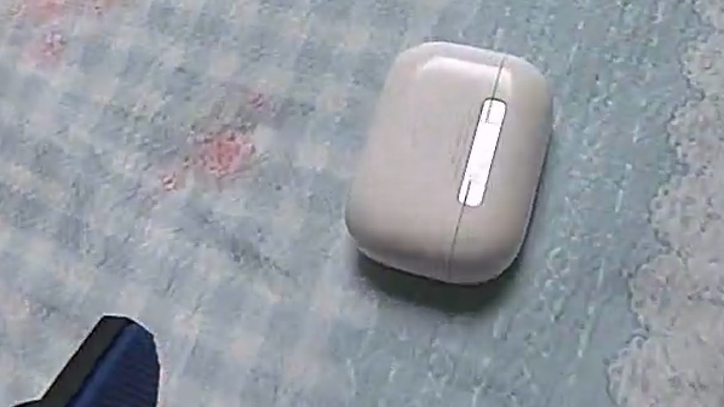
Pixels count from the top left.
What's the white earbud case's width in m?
approximately 0.042 m

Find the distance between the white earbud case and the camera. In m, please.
approximately 0.176 m

